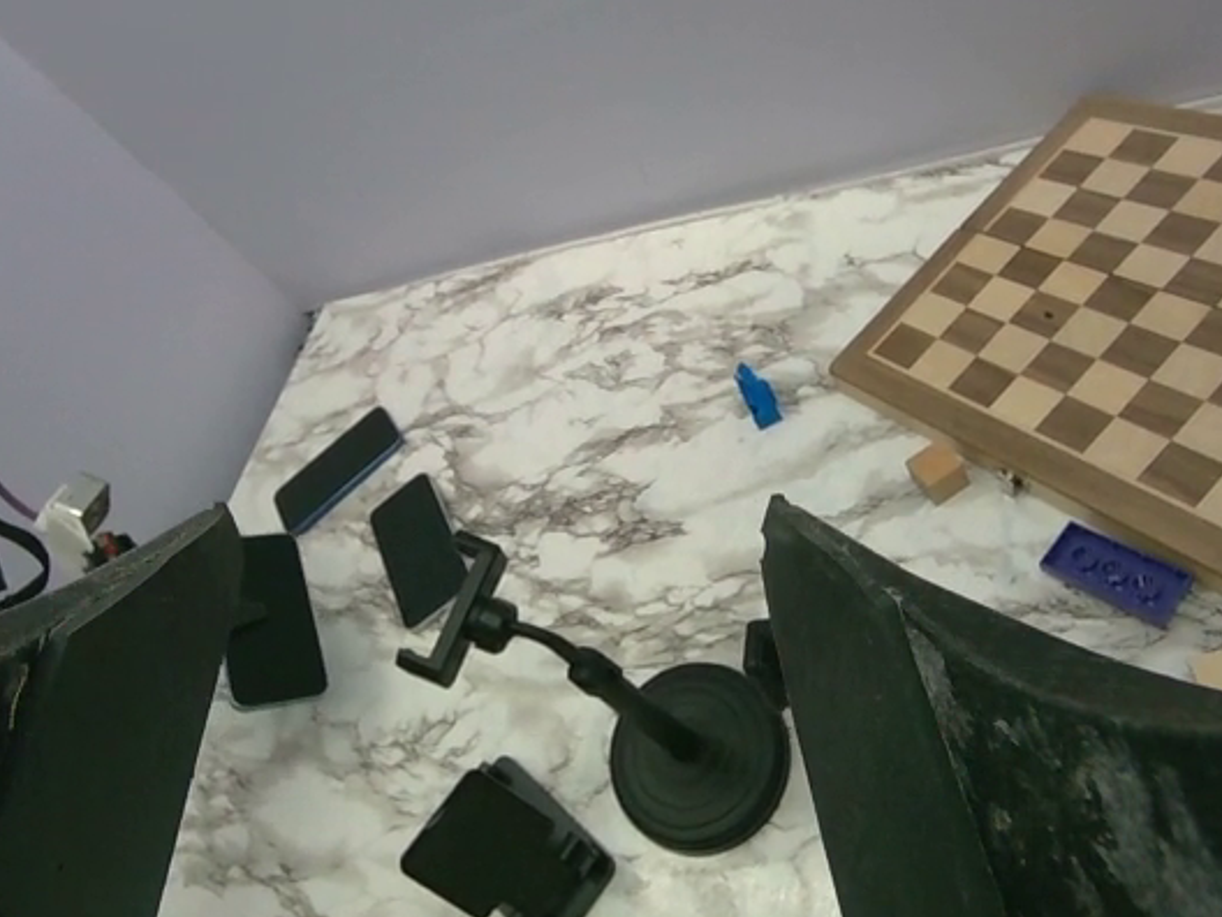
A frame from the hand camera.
Operator: If the photo were mistakenly rotated 180 degrees and then flipped left-to-right, which side of centre would the blue block at x=1088, y=561 be on, left or right?
Robot: Right
Operator: If the wooden block at x=938, y=468 had to be moved to sit on the centre marker, should it go right or left?
Robot: Left
